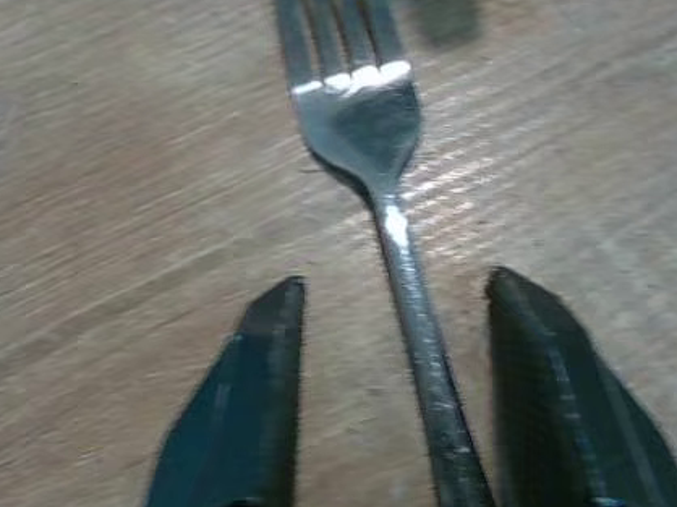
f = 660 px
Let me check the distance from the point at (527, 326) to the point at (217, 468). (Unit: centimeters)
Roughly 4.3 cm.
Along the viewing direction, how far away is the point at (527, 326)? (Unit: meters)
It's about 0.088 m away.
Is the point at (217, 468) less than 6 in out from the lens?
Yes
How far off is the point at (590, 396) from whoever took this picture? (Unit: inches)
Looks like 3.0 in.
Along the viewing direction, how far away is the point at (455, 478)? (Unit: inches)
That's 3.8 in.
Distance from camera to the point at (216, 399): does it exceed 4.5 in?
No
